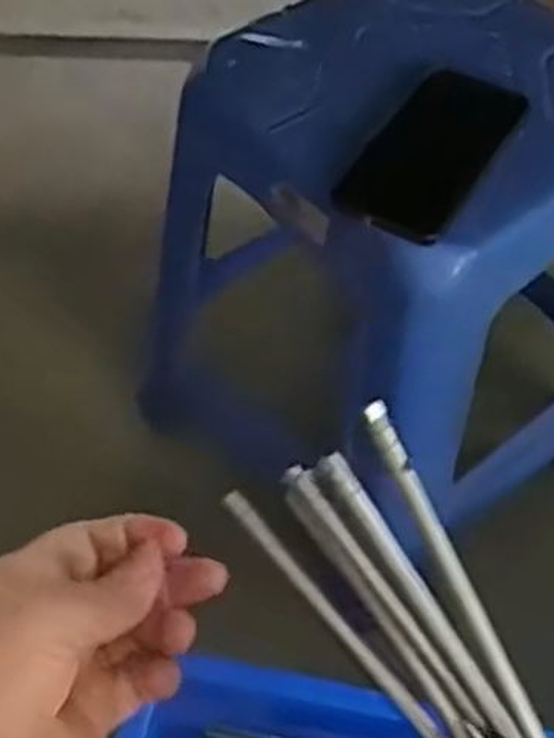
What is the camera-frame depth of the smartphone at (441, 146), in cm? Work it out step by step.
Edge pixels: (480, 80), (377, 226)
Physical size across the view ≈ 11.7 cm
Size in pixels = √((480 - 377)² + (226 - 80)²) = 179 px
Focal length ≈ 1020 px
Depth = focal length · physical size / size in pixels = 1020 · 11.7 / 179 = 66.7 cm
